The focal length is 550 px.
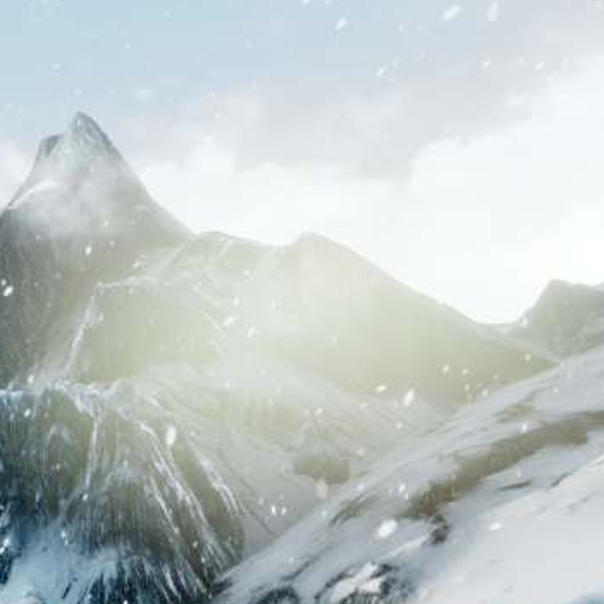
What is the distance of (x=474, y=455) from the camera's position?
1057 cm

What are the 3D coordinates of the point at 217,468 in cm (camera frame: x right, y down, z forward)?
(-214, 448, 1580)

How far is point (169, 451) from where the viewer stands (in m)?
15.0

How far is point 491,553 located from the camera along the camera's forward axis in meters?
7.19

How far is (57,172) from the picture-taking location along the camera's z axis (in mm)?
48934

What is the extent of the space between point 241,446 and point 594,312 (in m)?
24.6

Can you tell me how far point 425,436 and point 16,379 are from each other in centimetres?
2487

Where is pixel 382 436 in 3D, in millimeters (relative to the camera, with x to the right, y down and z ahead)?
(2552, 4087, 16906)

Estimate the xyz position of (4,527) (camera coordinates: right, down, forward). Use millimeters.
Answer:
(-6080, 4690, 13123)

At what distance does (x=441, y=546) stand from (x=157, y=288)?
18.8 m

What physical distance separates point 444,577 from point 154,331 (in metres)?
17.8

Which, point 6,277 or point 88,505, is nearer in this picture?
point 88,505

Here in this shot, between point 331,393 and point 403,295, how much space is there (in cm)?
817

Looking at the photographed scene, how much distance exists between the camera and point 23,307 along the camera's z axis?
119 ft

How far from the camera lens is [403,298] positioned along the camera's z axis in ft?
82.4

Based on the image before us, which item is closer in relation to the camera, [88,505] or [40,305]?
[88,505]

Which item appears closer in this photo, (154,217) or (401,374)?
(401,374)

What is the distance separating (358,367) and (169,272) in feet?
49.6

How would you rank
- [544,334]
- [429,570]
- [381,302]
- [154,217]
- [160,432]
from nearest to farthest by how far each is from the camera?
[429,570]
[160,432]
[381,302]
[544,334]
[154,217]

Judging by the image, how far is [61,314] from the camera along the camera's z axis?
1411 inches

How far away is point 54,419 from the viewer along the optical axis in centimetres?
1561

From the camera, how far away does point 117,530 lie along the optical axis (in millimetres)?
12420

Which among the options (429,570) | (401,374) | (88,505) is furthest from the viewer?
(401,374)
